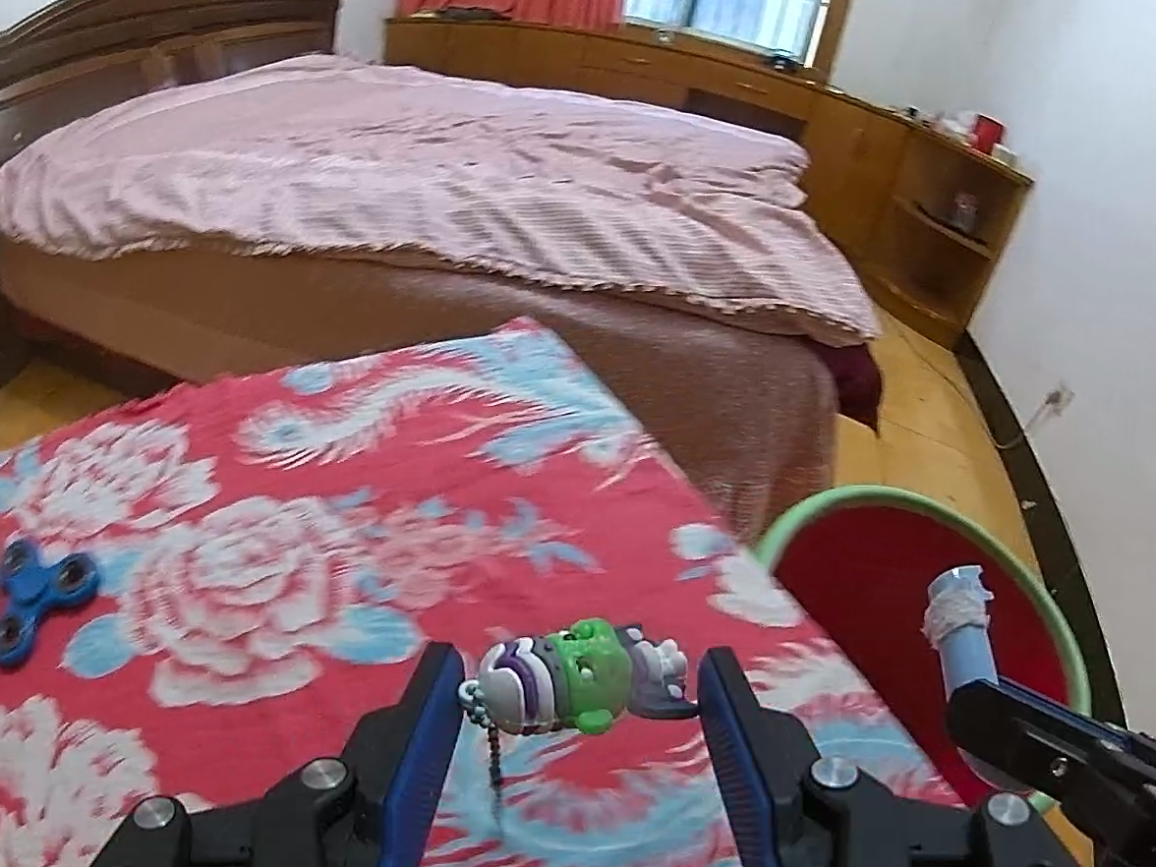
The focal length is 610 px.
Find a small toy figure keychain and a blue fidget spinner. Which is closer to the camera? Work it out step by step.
Small toy figure keychain: at (597, 671), depth ≈ 11.3 cm
Blue fidget spinner: at (79, 583), depth ≈ 20.1 cm
Comparison: 11.3 < 20.1
Answer: small toy figure keychain
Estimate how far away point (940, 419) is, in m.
1.64
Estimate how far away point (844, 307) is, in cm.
68.8
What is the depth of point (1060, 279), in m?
1.34
